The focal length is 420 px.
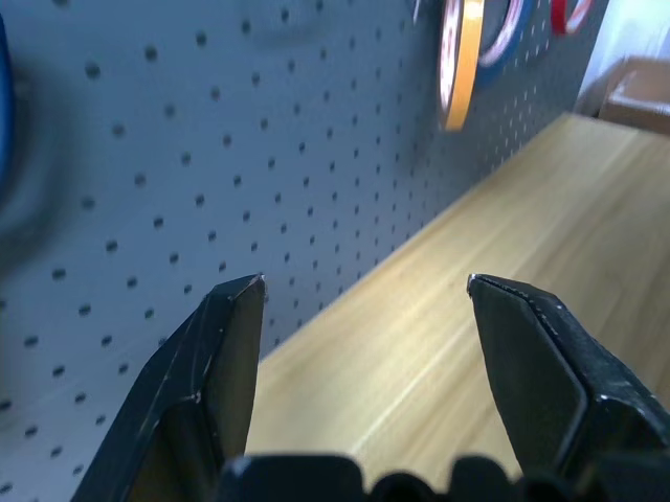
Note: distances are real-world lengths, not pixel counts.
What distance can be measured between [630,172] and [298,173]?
43.7cm

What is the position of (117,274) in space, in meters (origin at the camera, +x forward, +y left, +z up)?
(0.200, 0.105, -0.010)

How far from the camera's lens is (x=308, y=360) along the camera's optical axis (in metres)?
0.321

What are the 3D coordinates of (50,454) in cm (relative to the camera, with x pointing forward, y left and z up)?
(22.2, 15.4, -10.9)

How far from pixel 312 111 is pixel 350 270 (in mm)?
152

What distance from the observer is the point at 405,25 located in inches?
10.63

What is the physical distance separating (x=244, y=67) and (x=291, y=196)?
0.086 metres

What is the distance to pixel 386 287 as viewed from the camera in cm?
36.9

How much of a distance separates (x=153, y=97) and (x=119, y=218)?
56mm

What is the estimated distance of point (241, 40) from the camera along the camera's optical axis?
191 mm

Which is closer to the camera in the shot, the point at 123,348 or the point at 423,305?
the point at 123,348

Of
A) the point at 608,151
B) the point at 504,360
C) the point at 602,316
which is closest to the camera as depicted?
the point at 504,360

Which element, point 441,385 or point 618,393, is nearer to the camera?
point 618,393

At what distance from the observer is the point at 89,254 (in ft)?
0.606

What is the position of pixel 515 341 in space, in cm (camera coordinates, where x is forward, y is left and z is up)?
(8.5, -3.7, -1.8)

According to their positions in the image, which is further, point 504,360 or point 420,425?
point 420,425

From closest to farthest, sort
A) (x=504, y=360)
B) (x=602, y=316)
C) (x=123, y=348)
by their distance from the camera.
(x=504, y=360), (x=123, y=348), (x=602, y=316)

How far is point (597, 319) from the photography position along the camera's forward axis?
0.328m

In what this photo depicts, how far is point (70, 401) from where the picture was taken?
0.704 feet

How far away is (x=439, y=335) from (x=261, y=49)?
0.790 ft

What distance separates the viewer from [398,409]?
11.33 inches

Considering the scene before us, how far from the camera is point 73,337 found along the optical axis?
198 mm

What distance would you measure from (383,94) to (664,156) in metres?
0.436
